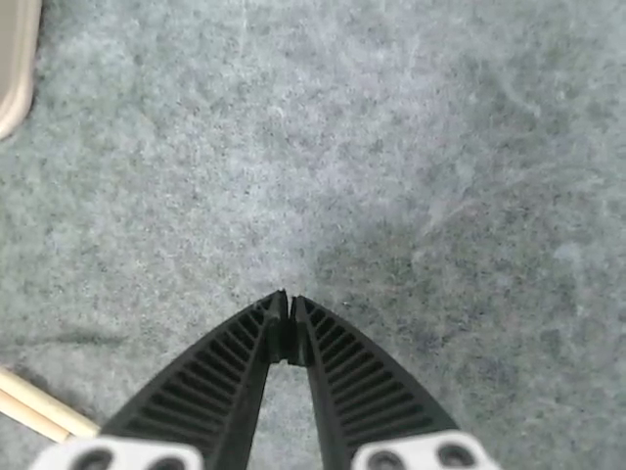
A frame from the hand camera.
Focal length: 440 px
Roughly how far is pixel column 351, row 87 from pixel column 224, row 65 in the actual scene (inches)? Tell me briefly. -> It's about 1.9 in.
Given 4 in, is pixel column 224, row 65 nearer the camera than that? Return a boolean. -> False
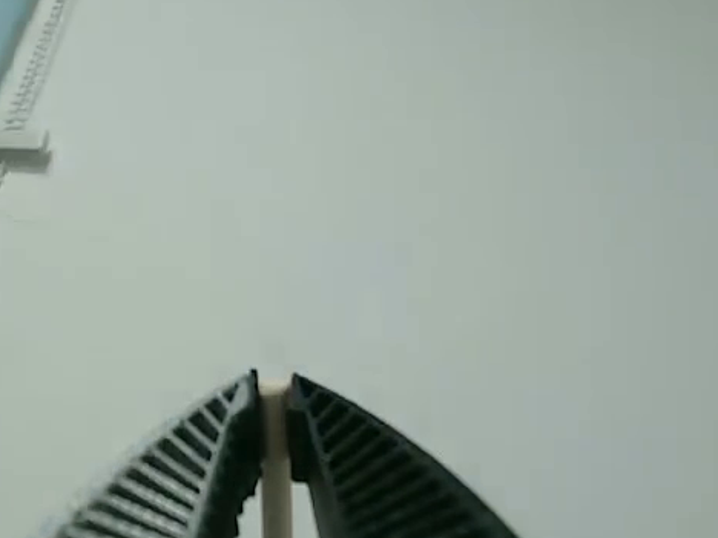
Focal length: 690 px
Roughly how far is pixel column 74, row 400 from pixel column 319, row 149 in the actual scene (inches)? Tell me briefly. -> It's about 10.9 in.
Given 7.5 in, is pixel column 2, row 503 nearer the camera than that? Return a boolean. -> False
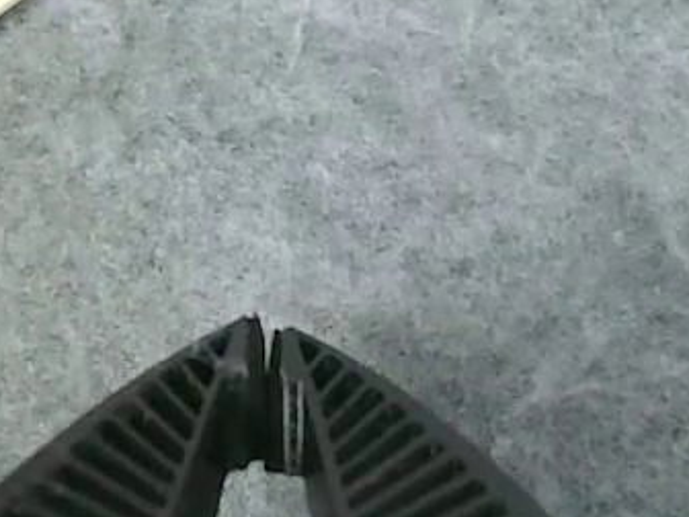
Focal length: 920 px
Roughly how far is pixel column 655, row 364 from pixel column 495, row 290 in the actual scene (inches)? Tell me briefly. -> It's about 1.4 in.
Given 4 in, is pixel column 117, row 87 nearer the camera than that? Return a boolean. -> False
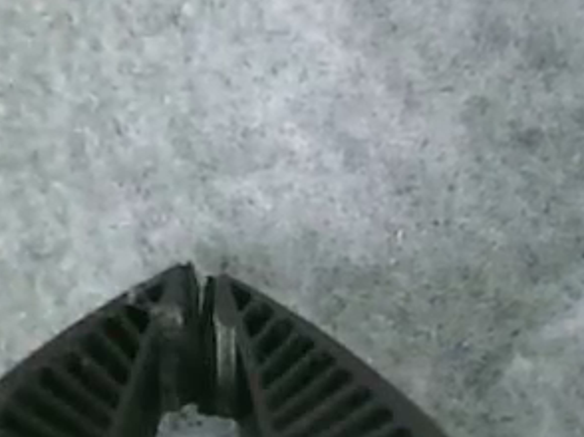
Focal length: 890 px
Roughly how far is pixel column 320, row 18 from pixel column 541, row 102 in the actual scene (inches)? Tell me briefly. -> It's about 1.7 in.
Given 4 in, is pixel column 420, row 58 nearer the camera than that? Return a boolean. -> False
